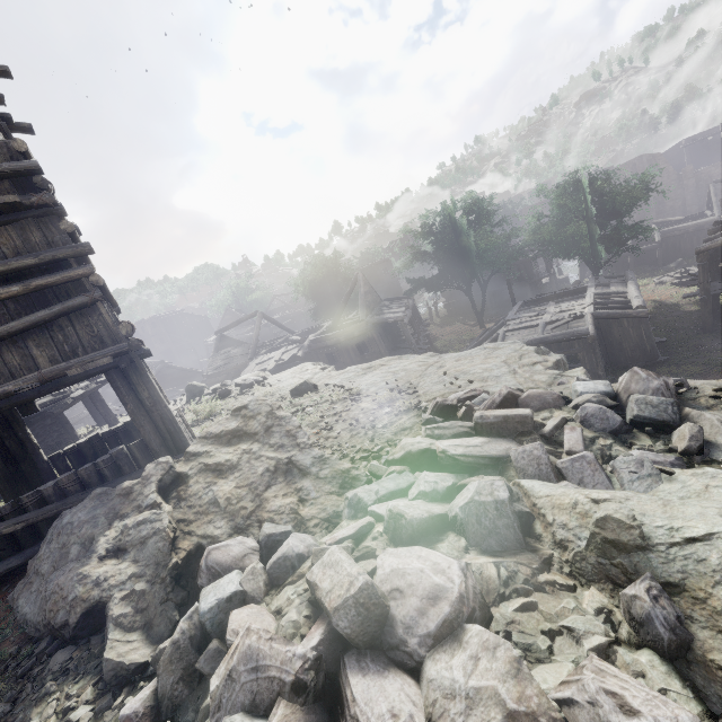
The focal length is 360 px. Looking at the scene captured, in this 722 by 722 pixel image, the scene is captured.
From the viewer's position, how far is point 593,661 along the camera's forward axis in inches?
75.0

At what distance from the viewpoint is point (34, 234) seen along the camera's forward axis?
20.7ft

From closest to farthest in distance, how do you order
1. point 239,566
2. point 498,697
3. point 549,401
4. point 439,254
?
point 498,697
point 239,566
point 549,401
point 439,254

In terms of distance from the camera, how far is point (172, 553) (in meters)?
4.11

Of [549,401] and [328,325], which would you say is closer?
[549,401]

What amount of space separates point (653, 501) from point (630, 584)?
60 cm

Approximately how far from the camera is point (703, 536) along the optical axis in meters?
2.15

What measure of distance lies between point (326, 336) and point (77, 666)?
22.1 meters

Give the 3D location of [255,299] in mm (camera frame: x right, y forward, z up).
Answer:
(-18718, 64062, 10911)

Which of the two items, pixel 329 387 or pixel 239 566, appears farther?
pixel 329 387

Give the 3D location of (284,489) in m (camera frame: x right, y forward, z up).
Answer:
(-0.94, 4.45, -1.58)

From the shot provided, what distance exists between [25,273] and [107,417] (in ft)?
39.4

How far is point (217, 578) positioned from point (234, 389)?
37.4 ft

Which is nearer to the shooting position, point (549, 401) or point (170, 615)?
point (170, 615)

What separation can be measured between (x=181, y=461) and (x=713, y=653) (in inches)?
229

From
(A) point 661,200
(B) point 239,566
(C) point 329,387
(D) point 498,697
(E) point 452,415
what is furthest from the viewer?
(A) point 661,200

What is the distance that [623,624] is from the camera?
7.26 feet

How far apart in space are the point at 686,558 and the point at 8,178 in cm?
980

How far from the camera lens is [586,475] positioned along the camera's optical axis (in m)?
3.44

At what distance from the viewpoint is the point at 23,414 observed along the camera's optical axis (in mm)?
8828

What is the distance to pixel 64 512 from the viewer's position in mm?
5594

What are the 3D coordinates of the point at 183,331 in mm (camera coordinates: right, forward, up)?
(-31562, 64125, 5310)

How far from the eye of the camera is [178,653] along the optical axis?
2.97 m
